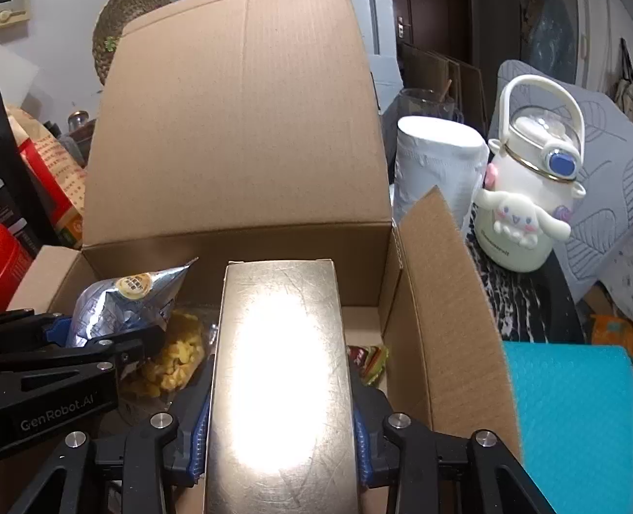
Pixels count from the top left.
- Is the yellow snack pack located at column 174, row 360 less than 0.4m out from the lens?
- yes
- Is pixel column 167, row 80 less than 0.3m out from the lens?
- yes
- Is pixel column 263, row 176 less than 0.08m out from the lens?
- no
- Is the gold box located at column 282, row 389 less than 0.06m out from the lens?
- no
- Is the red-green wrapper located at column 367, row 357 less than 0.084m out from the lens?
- no
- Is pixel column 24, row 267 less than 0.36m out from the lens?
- yes
